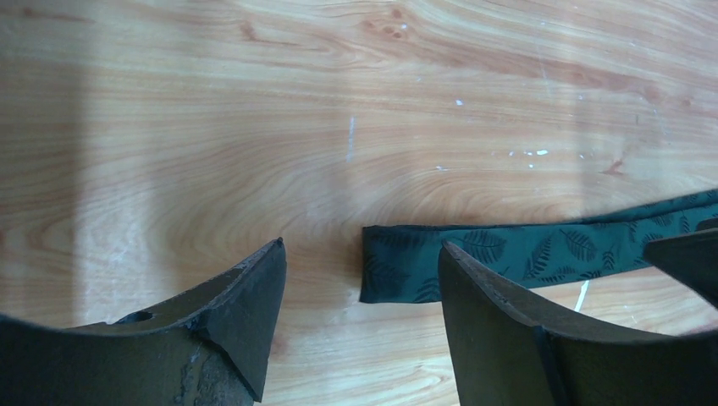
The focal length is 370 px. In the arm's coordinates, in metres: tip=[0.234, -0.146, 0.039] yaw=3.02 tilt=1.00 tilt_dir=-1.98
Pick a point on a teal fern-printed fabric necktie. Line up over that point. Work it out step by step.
Teal fern-printed fabric necktie: pixel (542, 254)
Where the gripper would land: (335, 244)
Offset right in the picture ≈ 0.133 m
Offset up in the picture ≈ -0.008 m
Picture right, in the arm's axes = (cos(yaw), sin(yaw)) = (cos(3.02), sin(3.02)) = (-0.993, 0.121)
Picture up, in the arm's axes = (-sin(yaw), cos(yaw)) = (-0.121, -0.993)
Move = offset right × picture right + offset up × picture up = 0.133 × (-0.993, 0.121) + (-0.008) × (-0.121, -0.993) = (-0.131, 0.024) m
Goal = tip + move = (0.234, -0.146) + (-0.131, 0.024) = (0.103, -0.122) m
Length of the move = √((-0.131)² + 0.024²) = 0.133 m
Already lined up (within 0.02 m)? 0.133 ≥ 0.02, so no
